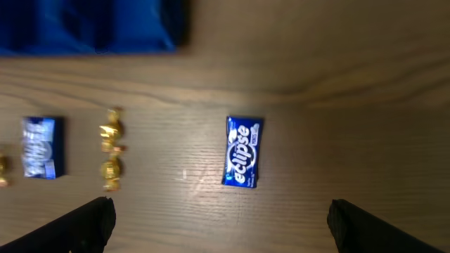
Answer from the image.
Measured at the fingertips, my distance to the blue tray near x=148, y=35 is 238 mm.
Horizontally, the blue mint pack near x=244, y=127 is offset from the gripper to the right.
Depth-wise, along the approach, the blue mint pack near x=244, y=127 lies in front of the fingers by 146 mm.
